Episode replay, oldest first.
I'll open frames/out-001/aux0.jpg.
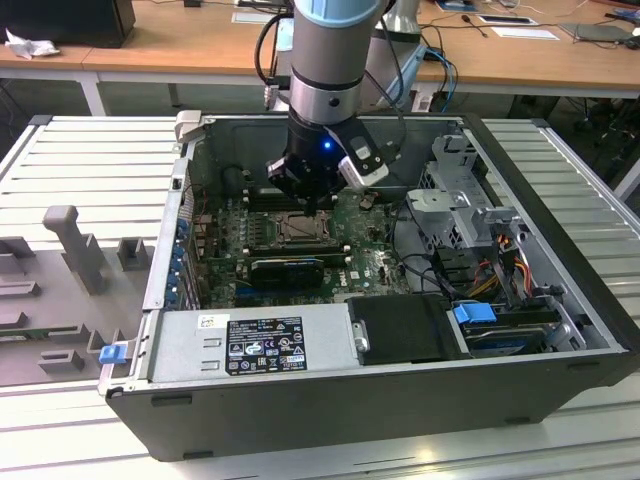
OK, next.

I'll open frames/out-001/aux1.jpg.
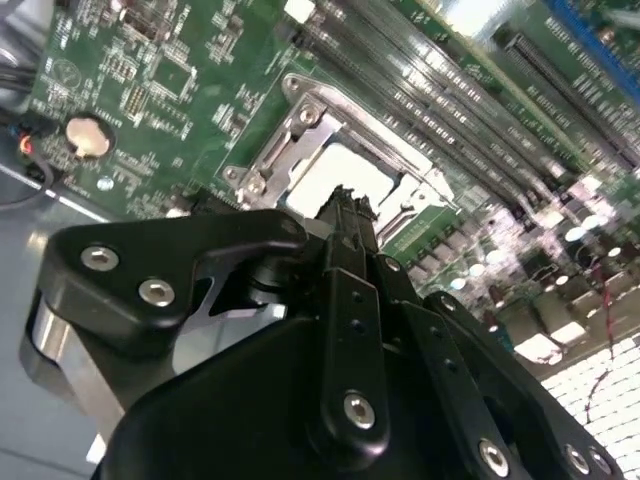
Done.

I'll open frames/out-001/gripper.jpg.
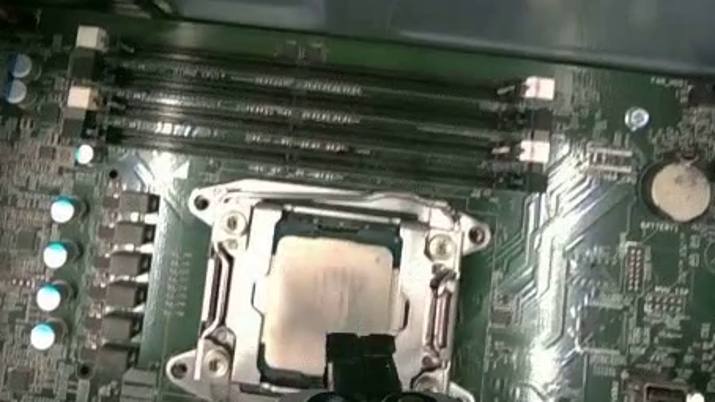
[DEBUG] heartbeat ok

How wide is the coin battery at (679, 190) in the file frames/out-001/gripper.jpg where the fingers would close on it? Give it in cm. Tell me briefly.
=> The breadth of the coin battery at (679, 190) in the file frames/out-001/gripper.jpg is about 2.3 cm.
